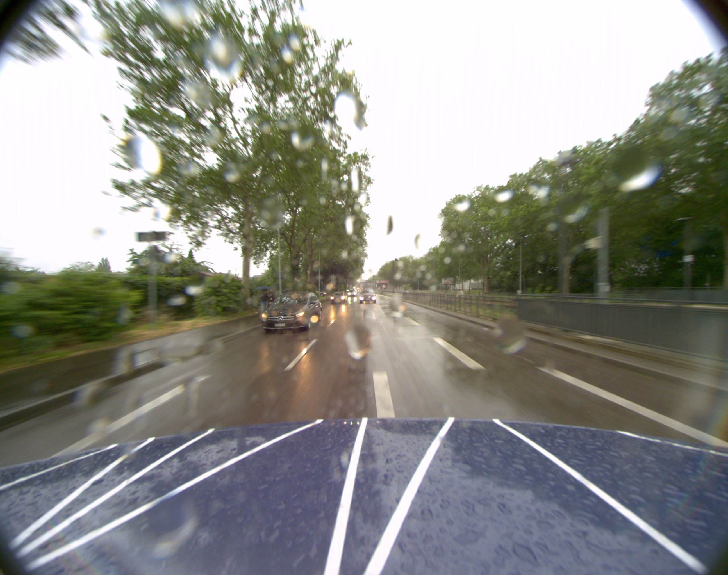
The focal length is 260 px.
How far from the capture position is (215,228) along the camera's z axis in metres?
13.9

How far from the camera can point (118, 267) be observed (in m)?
33.9

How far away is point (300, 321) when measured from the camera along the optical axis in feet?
31.6

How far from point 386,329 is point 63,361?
29.2 feet

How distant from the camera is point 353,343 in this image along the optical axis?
7799 mm

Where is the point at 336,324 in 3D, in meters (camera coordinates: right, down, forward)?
(-1.38, 1.64, 12.28)

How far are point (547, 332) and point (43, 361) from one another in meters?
12.3

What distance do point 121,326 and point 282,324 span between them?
4.38 metres

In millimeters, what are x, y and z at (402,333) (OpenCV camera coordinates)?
(1313, 1546, 9170)

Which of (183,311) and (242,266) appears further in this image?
(183,311)

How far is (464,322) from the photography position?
1113 cm

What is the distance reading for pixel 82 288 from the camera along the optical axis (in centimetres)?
649

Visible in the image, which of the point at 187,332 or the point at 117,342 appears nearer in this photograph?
the point at 117,342

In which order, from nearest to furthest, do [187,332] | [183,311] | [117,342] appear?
[117,342]
[187,332]
[183,311]

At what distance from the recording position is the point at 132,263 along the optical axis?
3130 centimetres

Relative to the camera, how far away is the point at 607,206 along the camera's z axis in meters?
23.7

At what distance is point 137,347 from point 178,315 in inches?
437

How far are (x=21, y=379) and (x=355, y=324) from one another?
9.32 m

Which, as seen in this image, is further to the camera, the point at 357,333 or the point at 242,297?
the point at 242,297

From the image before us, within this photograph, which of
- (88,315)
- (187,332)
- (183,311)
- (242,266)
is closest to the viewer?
(88,315)

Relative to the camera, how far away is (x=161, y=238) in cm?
845

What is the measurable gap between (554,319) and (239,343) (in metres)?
9.53

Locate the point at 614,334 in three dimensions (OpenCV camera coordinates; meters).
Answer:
(5.04, 0.89, 5.18)
